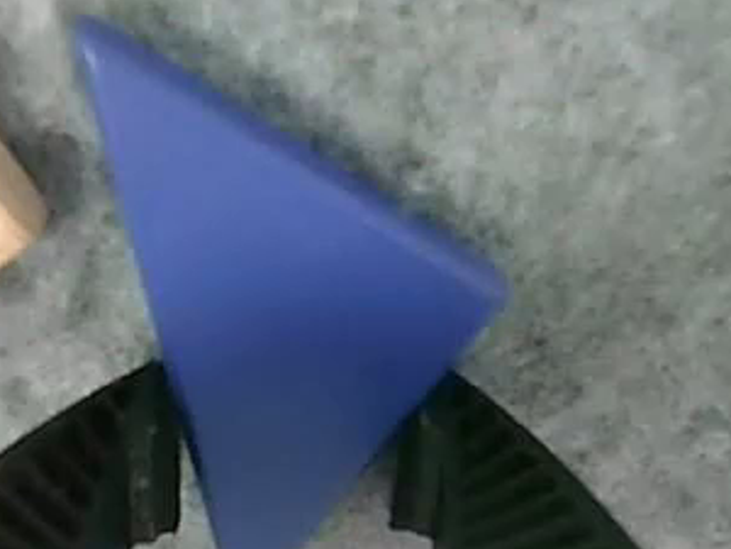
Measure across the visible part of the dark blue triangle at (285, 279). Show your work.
True size ≈ 2.8 cm
Opposite edges: (154, 317), (445, 235)
Apparent size = √((445 − 154)² + (317 − 235)²) = 302 px
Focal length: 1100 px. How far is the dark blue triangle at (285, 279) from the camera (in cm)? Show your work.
Distance = focal length × true size ÷ apparent size = 1100 × 2.8 ÷ 302 = 10.2 cm
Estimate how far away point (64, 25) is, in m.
0.103
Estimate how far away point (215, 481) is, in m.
0.112
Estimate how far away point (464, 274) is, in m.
0.101
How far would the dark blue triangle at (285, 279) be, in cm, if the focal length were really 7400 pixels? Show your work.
Distance = focal length × true size ÷ apparent size = 7400 × 2.8 ÷ 302 = 68.6 cm
